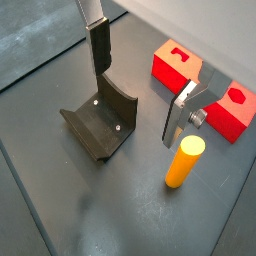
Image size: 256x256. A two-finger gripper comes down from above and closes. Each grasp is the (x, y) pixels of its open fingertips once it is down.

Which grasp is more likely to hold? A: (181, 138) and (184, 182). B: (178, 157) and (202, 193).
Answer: A

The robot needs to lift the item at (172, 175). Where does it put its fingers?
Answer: [[163, 164], [208, 155]]

